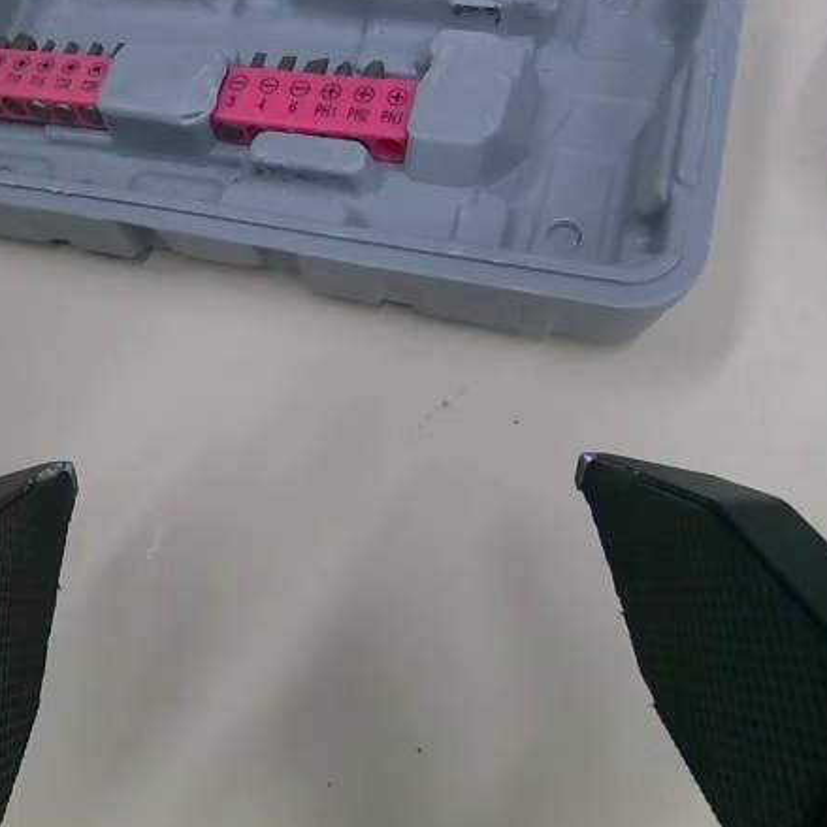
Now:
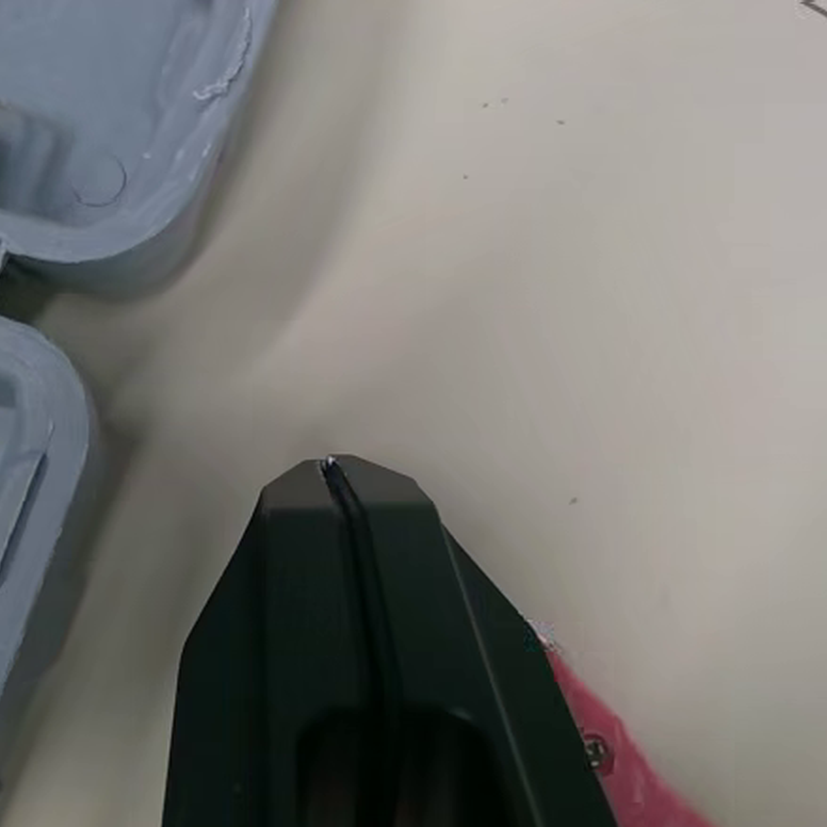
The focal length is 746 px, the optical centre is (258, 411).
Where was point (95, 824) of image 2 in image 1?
[759, 114]
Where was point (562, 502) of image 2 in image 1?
out of view
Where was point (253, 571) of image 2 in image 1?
on the gripper
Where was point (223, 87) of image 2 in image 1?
out of view
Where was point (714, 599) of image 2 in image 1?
out of view
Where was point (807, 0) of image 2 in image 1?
out of view
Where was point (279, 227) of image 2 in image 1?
out of view
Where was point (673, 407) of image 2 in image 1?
out of view
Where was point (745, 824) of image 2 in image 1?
out of view
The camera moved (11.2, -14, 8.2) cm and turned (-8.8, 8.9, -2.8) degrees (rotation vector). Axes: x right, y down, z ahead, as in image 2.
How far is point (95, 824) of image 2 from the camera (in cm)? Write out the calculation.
Match in image 1: (759, 114)
Lens distortion: small
Corrected for the turn = (759, 114) rotated by (8.8, -8.9, 2.8) degrees = (649, 29)
Shift in y = 29 - 824 = -795 px
Pixels from centre = 29 - 411 = -382 px
Depth = (focal length × move down - pixels from centre × move ahead) / shift = (746 × (-14) - (-382) × 8.2) / (-795) = (-10444 - (-3132.4)) / (-795) = -7311.6 / (-795) = 9.2 cm
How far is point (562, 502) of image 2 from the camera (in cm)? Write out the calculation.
Match in image 1: out of view, so can't triangulate
Depth by eye ≈ 10.3 cm
